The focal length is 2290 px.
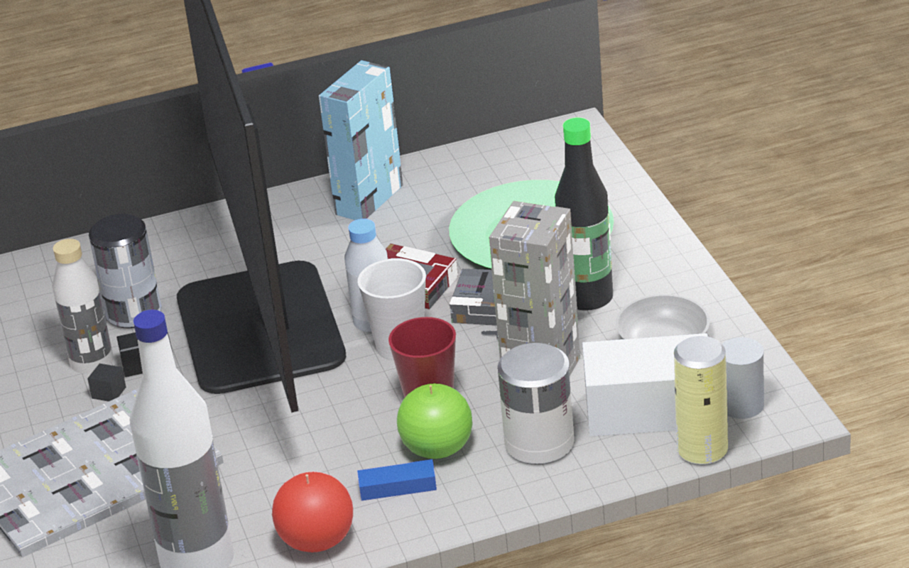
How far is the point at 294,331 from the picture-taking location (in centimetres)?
261.7

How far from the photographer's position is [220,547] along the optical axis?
229.0 cm

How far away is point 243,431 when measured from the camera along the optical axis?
249.1 cm

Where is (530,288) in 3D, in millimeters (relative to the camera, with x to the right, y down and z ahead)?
(81, 5, 2419)

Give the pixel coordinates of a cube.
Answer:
(106, 382)

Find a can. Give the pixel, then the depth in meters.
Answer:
[536,403], 2.350 meters

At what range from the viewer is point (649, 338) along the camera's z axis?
2450 mm

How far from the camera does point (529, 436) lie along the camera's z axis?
2377 millimetres

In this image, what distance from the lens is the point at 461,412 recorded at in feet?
7.844

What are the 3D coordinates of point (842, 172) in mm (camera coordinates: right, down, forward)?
(669, -191, 3936)

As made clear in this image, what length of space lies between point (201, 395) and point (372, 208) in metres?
0.390

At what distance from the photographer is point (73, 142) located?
9.087 ft

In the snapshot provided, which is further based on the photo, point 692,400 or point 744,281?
point 744,281

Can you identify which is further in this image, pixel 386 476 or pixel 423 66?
pixel 423 66

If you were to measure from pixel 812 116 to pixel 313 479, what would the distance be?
2.026 metres

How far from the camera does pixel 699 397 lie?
232.2 cm

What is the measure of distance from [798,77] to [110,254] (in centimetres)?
193.7

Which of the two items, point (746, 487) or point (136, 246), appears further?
point (746, 487)

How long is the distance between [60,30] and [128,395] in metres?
2.209
